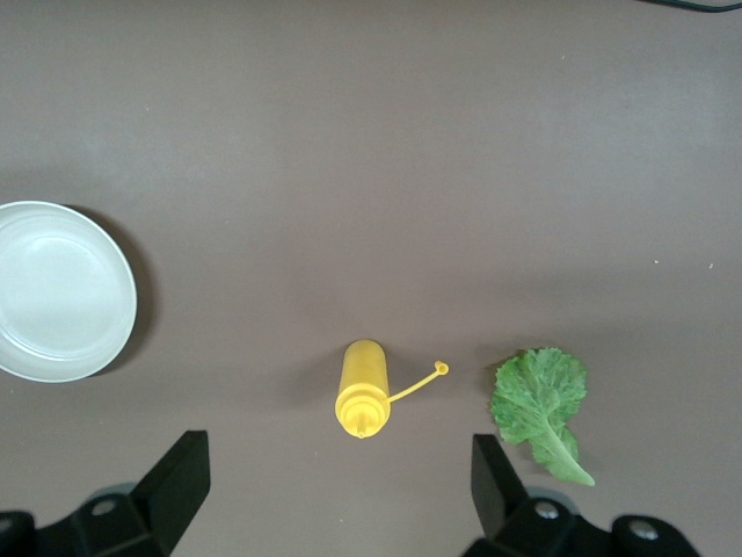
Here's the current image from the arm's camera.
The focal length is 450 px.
The arm's lateral step to align the jaws with the lettuce leaf seen at [540, 407] is 21 centimeters to the right.
The distance from the fingertips to the yellow squeeze bottle seen at [361, 388] is 23 centimeters.
